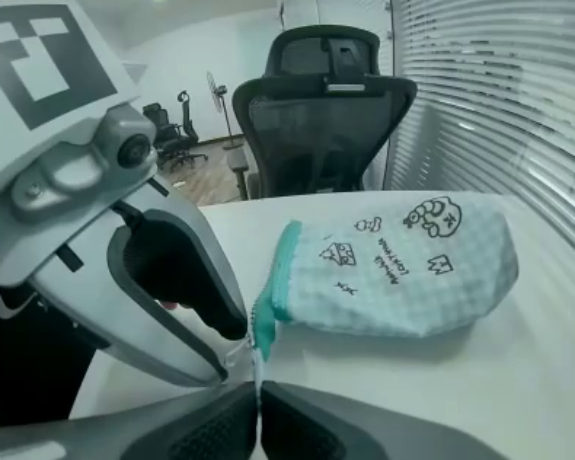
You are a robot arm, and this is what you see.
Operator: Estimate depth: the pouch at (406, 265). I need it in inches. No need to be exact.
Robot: ~6 inches
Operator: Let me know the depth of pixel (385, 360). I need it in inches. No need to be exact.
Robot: ~5 inches
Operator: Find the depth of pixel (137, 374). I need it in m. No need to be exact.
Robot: ~0.11 metres
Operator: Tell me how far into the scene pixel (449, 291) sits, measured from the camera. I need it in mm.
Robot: ~129 millimetres
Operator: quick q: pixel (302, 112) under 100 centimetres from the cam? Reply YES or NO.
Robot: YES
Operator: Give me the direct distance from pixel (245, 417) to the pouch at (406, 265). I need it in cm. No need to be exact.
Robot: ~14 centimetres
